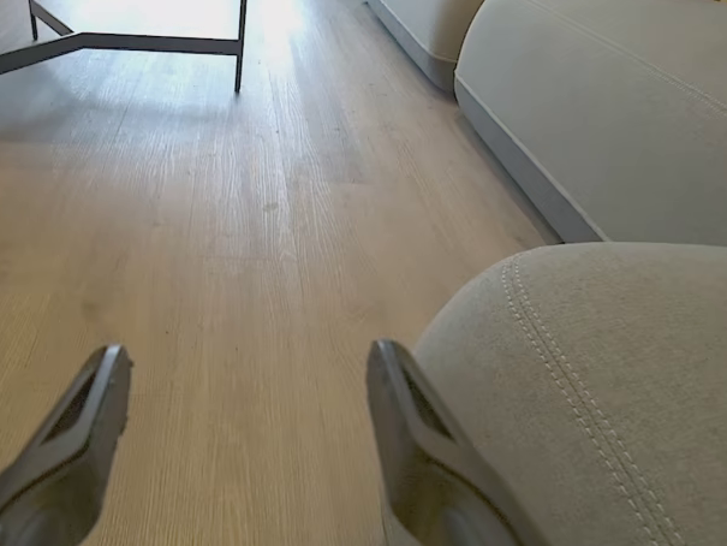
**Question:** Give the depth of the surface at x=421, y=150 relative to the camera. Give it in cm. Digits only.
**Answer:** 134.9

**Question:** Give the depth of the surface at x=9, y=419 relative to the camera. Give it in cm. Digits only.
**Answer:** 59.0

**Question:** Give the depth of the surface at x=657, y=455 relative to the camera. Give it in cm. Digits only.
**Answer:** 26.9

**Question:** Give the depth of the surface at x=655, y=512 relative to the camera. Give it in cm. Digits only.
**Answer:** 25.2

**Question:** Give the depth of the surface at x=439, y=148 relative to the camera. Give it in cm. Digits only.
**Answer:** 137.5

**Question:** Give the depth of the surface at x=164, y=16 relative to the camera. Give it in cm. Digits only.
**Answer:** 196.2

